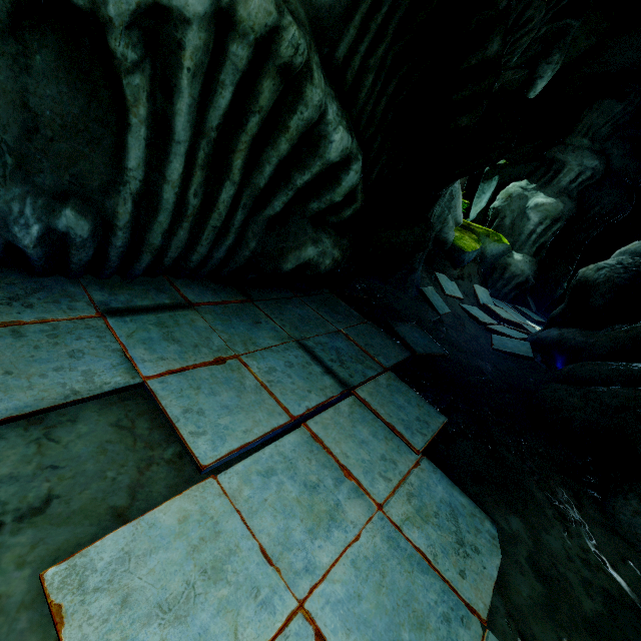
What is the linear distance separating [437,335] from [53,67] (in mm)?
5850

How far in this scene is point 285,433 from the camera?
2.51 m

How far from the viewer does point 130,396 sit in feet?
7.11

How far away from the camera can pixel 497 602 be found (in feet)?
6.43

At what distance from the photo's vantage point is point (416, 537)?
2.09 metres

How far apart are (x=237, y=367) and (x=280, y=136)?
193 cm

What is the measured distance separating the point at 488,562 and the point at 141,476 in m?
2.29

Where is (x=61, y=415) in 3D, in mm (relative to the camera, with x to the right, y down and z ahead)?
(-1514, 553, 1874)

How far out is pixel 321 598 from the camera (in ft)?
5.30

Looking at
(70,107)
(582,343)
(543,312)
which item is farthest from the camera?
(543,312)

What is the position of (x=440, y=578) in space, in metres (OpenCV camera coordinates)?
(0.73, 1.57, 1.96)

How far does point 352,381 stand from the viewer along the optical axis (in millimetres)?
3305

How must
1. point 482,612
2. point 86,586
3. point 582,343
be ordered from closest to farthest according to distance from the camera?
point 86,586 < point 482,612 < point 582,343

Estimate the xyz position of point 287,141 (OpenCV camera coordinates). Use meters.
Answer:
(-0.26, -1.45, 2.59)

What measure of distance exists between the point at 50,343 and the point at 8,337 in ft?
0.73

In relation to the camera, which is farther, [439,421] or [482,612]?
[439,421]

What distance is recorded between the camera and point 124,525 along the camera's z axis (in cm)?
153

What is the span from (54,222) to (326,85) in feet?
7.32

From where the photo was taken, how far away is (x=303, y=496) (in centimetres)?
205

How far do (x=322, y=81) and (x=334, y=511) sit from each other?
9.78 feet

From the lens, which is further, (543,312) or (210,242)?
(543,312)

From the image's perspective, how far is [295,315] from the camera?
13.1ft
